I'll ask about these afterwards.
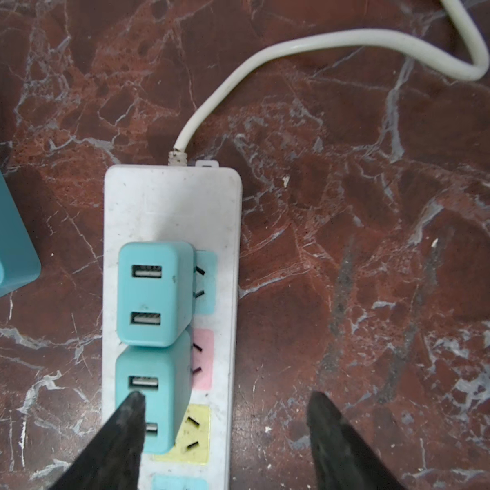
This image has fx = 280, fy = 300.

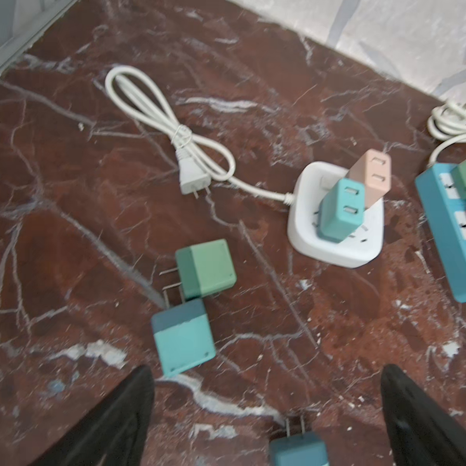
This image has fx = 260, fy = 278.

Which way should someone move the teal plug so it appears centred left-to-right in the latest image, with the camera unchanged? Left.
